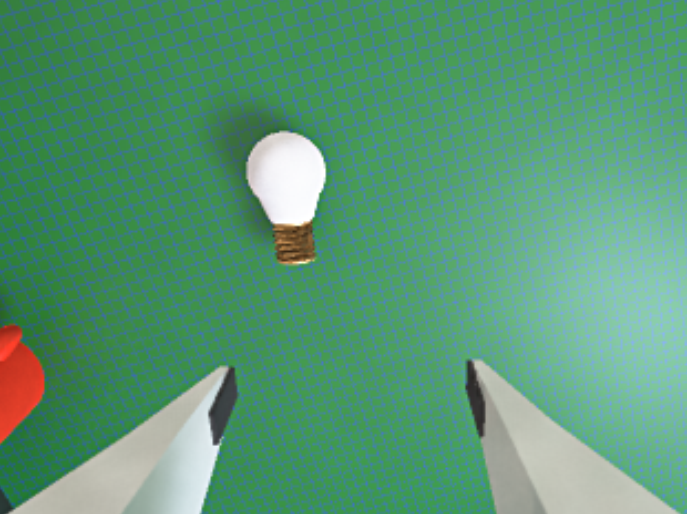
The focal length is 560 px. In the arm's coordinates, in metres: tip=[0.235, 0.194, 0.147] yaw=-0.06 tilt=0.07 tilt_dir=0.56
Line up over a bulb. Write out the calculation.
Bulb: at (289, 191)
Going straight down, the gripper lands at: (346, 210)
Error right in the picture ≈ -0.031 m
Error up in the picture ≈ 0.022 m
Picture right, in the arm's axes = (cos(yaw), sin(yaw)) = (cos(-0.06), sin(-0.06)) = (0.998, -0.060)
Picture up, in the arm's axes = (-sin(yaw), cos(yaw)) = (0.060, 0.998)
Move = error right × picture right + error up × picture up = -0.031 × (0.998, -0.060) + 0.022 × (0.060, 0.998) = (-0.030, 0.024) m
New position = tip + move = (0.235, 0.194) + (-0.030, 0.024) = (0.205, 0.218) m
Distance to move = √((-0.030)² + 0.024²) = 0.038 m
Already lined up (within 0.02 m)? 0.038 ≥ 0.02, so no
